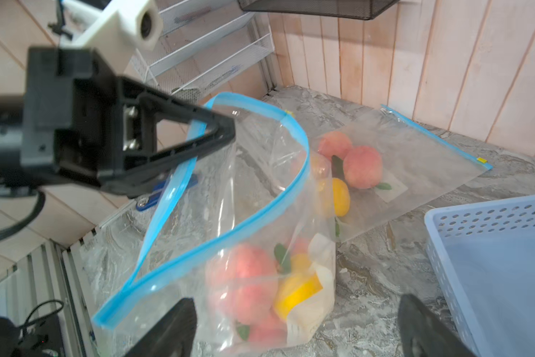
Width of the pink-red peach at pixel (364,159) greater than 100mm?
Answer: No
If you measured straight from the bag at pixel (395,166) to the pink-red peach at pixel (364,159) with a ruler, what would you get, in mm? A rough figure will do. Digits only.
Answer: 95
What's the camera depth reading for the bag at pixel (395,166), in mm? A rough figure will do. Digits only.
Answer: 499
